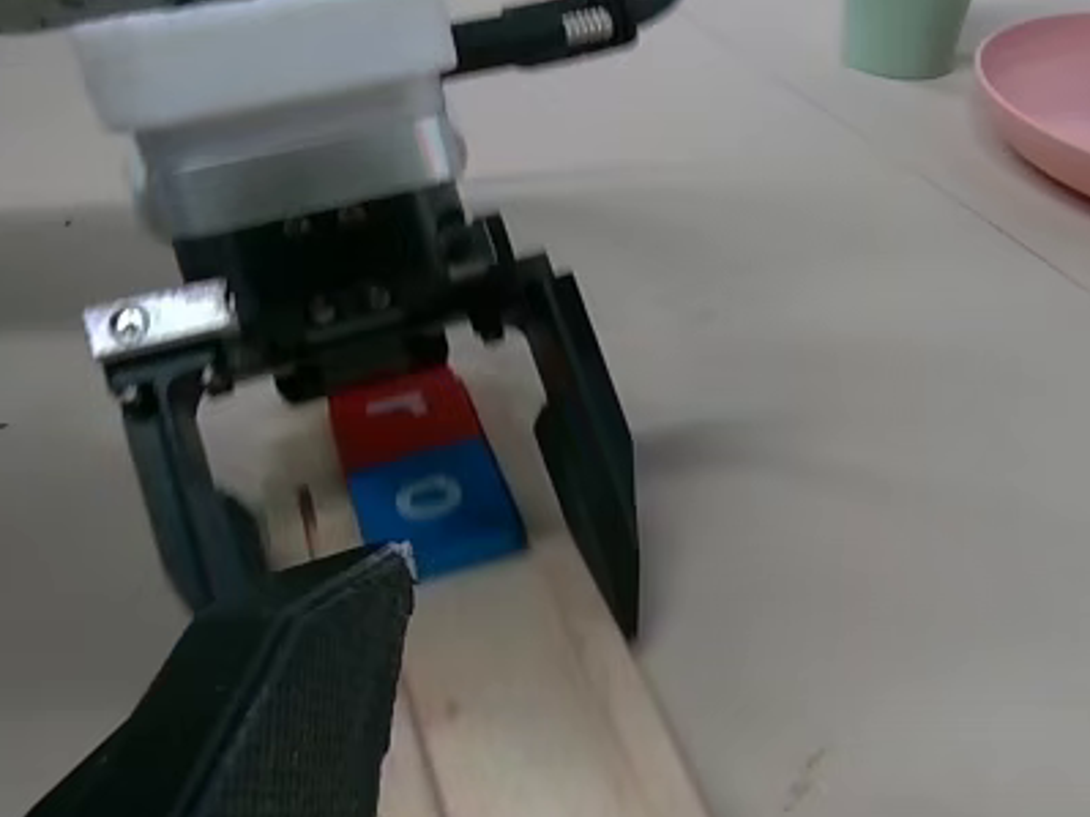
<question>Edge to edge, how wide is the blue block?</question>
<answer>about 3.2 centimetres</answer>
